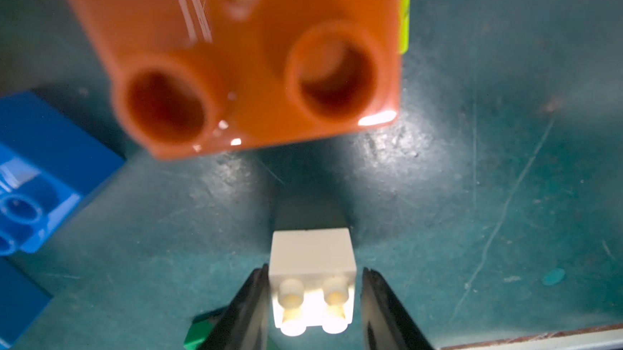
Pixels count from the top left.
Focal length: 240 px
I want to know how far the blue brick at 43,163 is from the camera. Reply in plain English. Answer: It's roughly 2.5 inches from the lens.
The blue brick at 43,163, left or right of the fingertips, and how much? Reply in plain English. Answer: Maybe 2.8 inches to the left.
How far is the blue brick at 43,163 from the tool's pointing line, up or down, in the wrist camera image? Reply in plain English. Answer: Nudge it 2.2 inches up.
